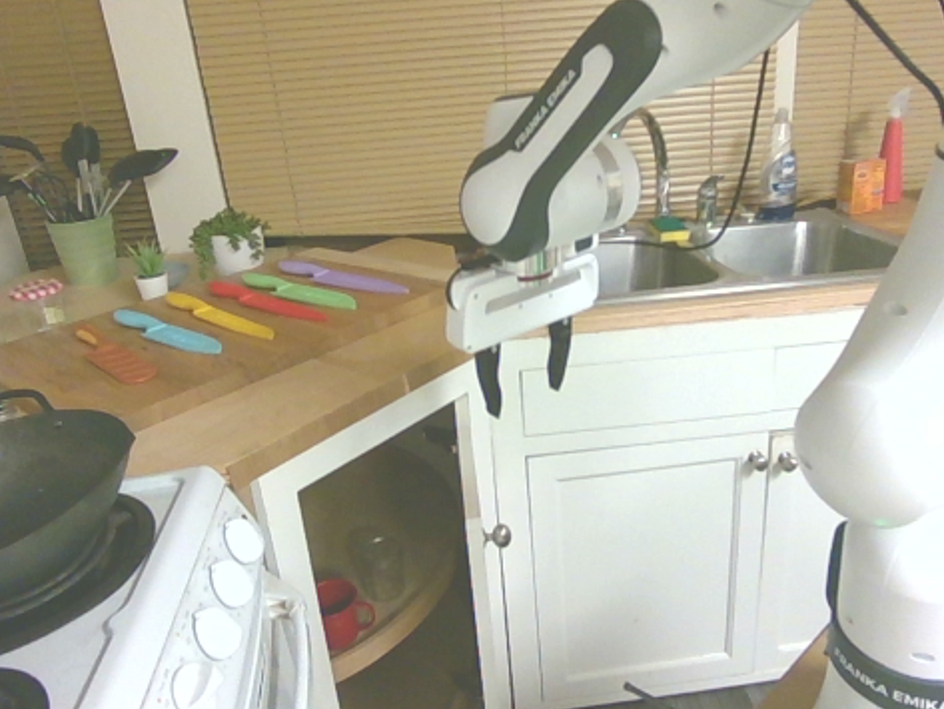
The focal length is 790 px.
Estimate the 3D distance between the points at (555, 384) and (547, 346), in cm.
4.8
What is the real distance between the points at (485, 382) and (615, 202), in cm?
27.3
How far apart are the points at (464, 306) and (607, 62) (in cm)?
31.3
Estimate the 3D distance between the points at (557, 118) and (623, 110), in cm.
5.2
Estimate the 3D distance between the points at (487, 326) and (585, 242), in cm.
14.6
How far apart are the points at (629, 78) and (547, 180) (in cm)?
10.7
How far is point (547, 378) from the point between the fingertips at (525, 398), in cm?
4.1
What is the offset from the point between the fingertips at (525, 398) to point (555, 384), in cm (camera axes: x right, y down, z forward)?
3.7, -1.6, 1.1
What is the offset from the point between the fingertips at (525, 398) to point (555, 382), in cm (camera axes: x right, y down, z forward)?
3.7, -1.9, 1.0
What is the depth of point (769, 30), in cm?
55.3
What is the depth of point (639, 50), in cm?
55.6
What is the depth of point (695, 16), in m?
0.55
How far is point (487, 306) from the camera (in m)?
0.83
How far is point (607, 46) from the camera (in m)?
0.57
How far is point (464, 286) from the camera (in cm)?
81.4
